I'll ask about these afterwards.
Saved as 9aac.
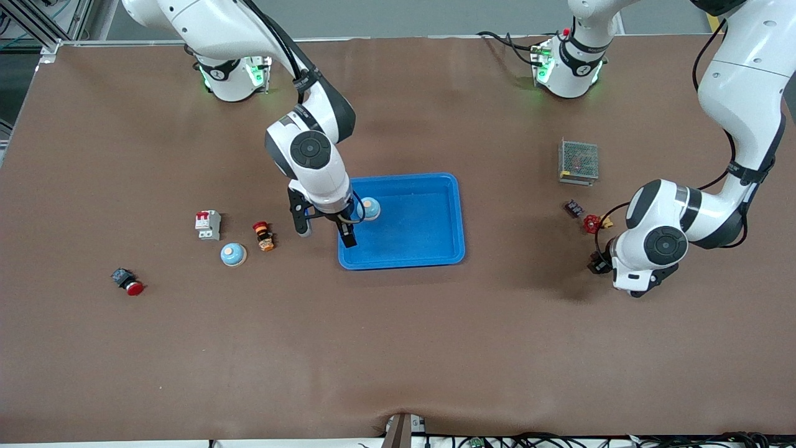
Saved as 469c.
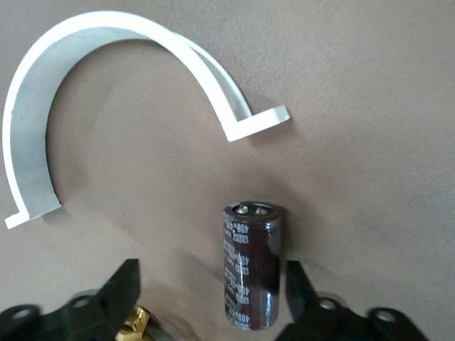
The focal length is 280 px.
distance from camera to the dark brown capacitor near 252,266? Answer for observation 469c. 13.4 cm
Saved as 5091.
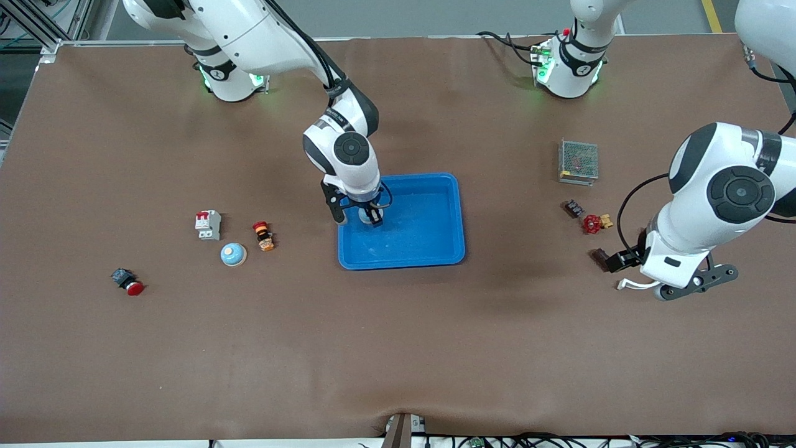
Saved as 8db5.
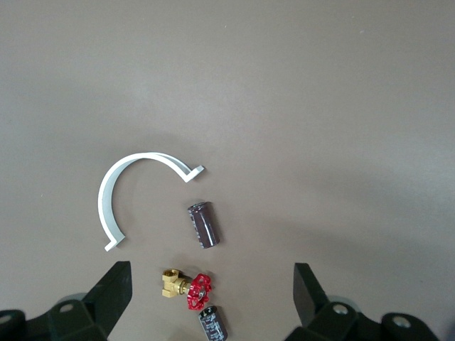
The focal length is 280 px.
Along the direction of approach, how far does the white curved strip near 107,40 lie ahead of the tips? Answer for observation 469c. 0.6 cm
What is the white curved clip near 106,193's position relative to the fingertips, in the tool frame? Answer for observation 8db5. Left 18.0 cm, up 0.9 cm, forward 25.9 cm
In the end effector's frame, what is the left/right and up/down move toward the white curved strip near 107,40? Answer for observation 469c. Left 6.0 cm, up 14.0 cm
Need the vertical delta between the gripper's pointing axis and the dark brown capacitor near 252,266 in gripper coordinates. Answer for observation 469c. Up 1.9 cm
